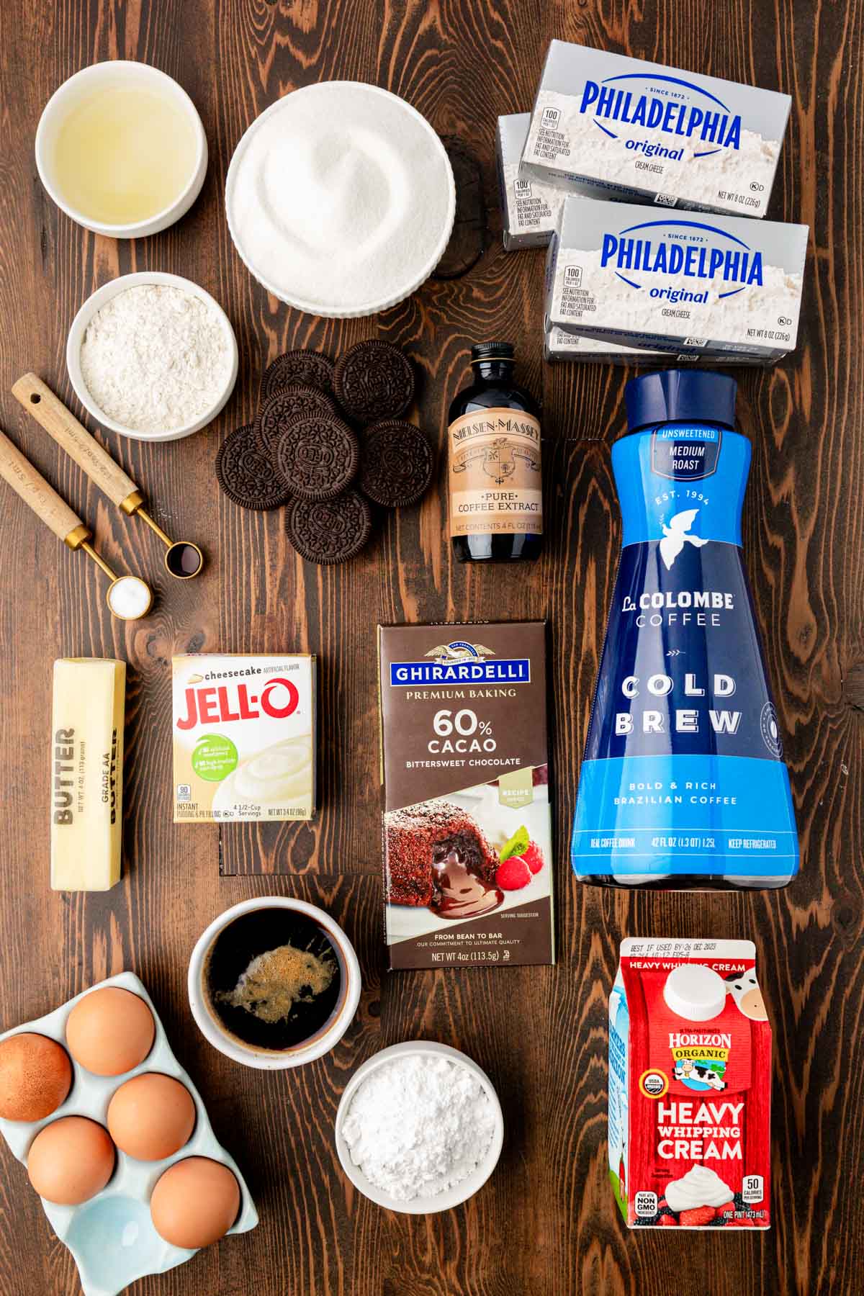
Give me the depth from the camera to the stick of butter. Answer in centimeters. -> roughly 49.6 centimetres
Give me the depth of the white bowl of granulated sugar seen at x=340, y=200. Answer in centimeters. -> roughly 46.9 centimetres
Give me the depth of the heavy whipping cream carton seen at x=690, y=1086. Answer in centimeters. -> roughly 45.0 centimetres
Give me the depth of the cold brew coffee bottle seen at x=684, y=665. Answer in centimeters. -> roughly 45.4 centimetres
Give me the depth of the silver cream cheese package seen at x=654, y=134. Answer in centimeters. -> roughly 46.4 centimetres
